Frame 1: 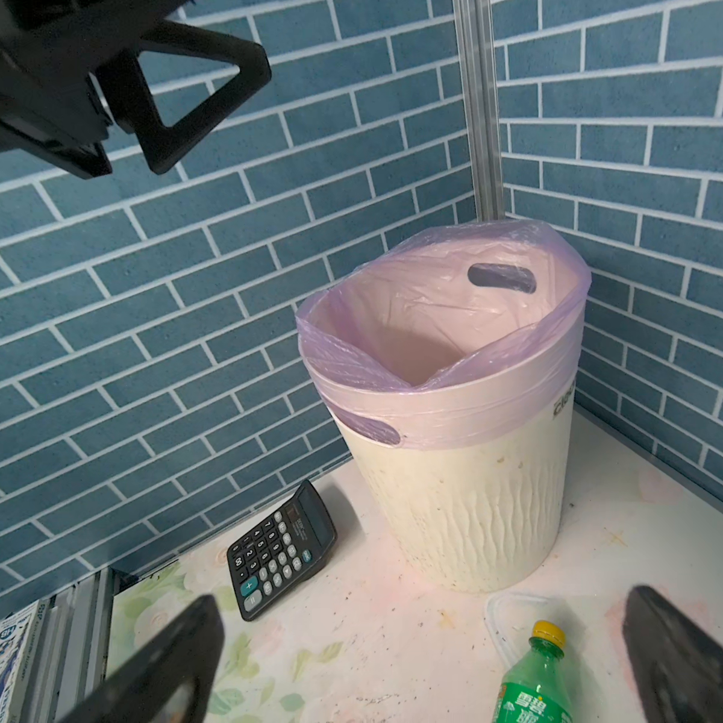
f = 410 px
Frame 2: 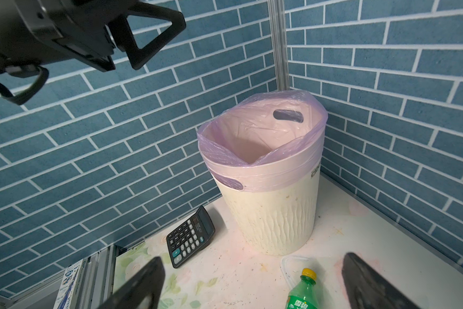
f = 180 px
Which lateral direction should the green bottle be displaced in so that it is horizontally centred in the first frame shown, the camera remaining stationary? Left
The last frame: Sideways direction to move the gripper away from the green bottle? Left
